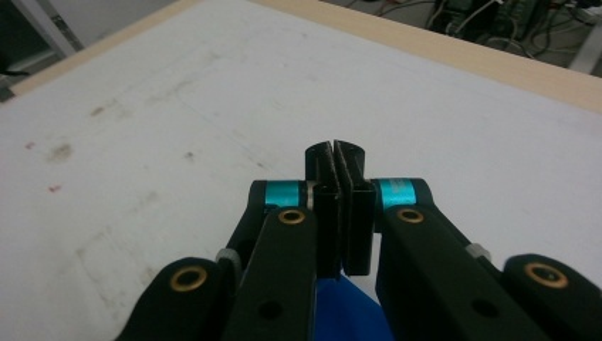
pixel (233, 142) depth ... 29.8 centimetres
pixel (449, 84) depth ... 29.9 centimetres
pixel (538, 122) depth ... 25.3 centimetres
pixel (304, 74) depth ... 34.9 centimetres
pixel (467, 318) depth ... 4.6 centimetres
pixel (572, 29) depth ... 138.9 centimetres
